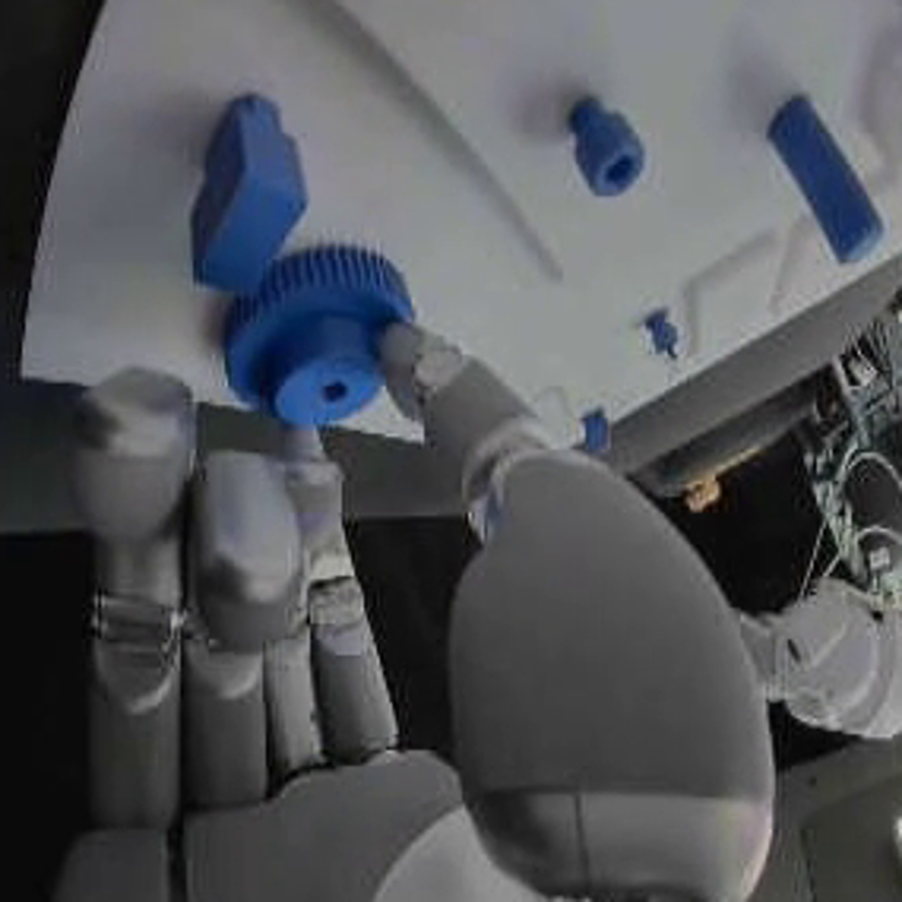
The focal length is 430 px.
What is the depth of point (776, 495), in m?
2.055
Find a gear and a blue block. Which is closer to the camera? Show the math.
Gear: pixel (318, 330), depth ~ 11.6 cm
Blue block: pixel (242, 185), depth ~ 5.5 cm
Comparison: 5.5 < 11.6
Answer: blue block
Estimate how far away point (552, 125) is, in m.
0.075
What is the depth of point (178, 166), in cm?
7.1
